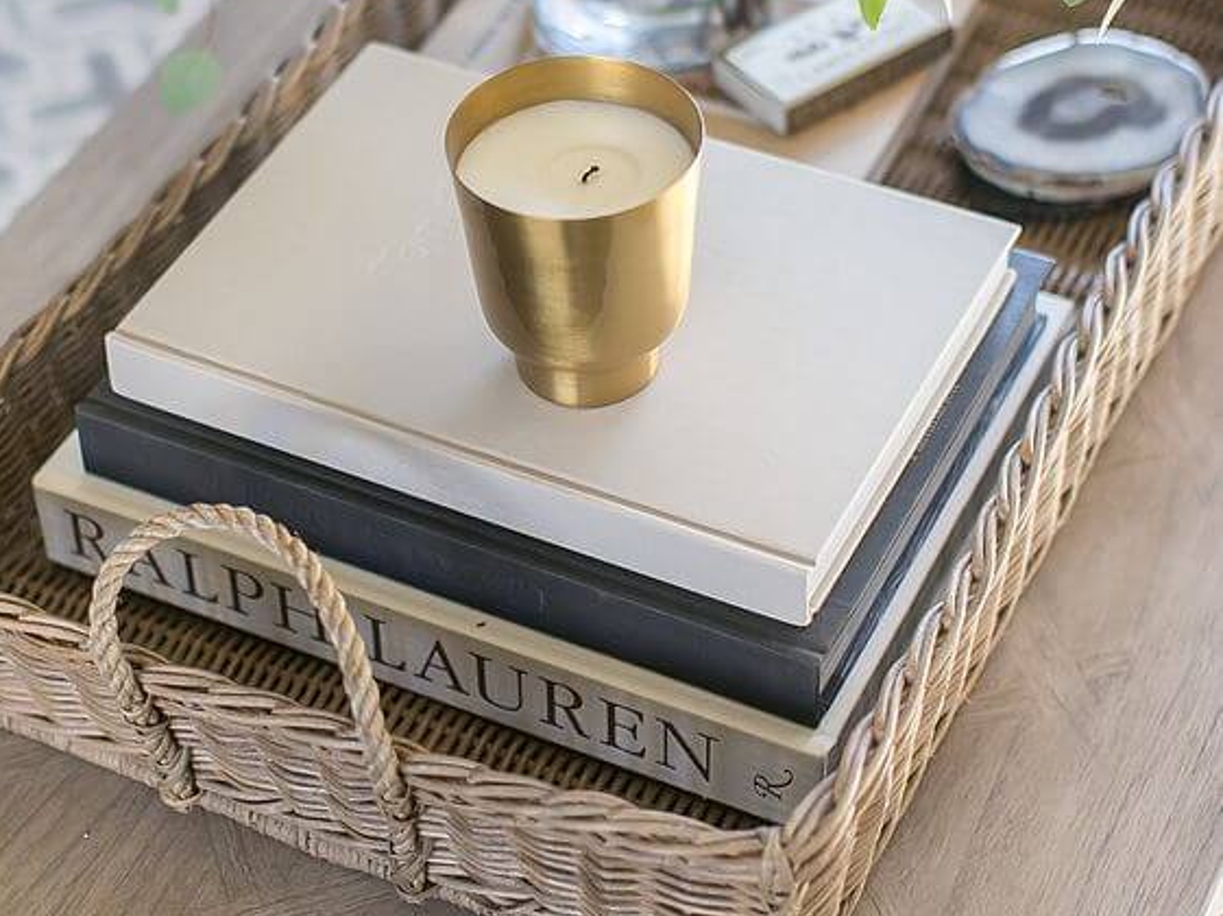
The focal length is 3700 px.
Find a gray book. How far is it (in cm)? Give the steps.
Position in the image: (524, 655)
Edges: (53, 559), (881, 672)
Size in the image = sqrt((881 - 53)^2 + (672 - 559)^2) = 836 px
Physical size ≈ 29.8 cm
Depth = focal length * physical size / size in the image = 3700 * 29.8 / 836 = 131.9 cm
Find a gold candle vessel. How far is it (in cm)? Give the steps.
Position in the image: (580, 219)
Edges: (567, 57), (589, 406)
Size in the image = sqrt((589 - 567)^2 + (406 - 57)^2) = 350 px
Physical size ≈ 12.1 cm
Depth = focal length * physical size / size in the image = 3700 * 12.1 / 350 = 127.9 cm
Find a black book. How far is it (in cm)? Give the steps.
Position in the image: (572, 574)
Edges: (88, 469), (938, 548)
Size in the image = sqrt((938 - 88)^2 + (548 - 469)^2) = 854 px
Physical size ≈ 30.2 cm
Depth = focal length * physical size / size in the image = 3700 * 30.2 / 854 = 130.8 cm
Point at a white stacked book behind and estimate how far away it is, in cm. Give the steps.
Position in the image: (456, 415)
Edges: (149, 291), (940, 395)
Size in the image = sqrt((940 - 149)^2 + (395 - 291)^2) = 798 px
Physical size ≈ 28.9 cm
Depth = focal length * physical size / size in the image = 3700 * 28.9 / 798 = 134.0 cm
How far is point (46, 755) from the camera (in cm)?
134.5
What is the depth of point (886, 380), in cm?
131.9
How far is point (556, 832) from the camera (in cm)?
120.8
